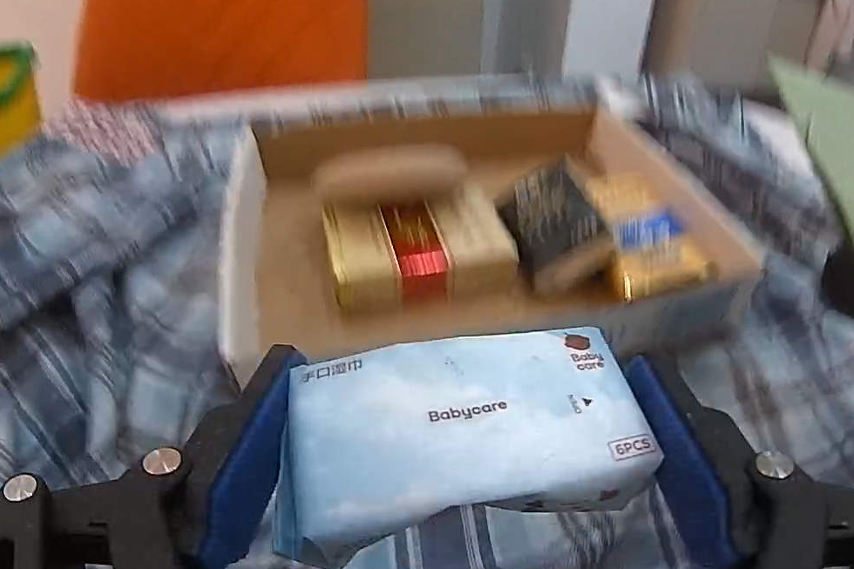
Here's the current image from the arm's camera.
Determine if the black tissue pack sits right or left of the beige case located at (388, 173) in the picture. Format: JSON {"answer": "right"}
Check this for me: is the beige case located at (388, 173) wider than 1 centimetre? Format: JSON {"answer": true}
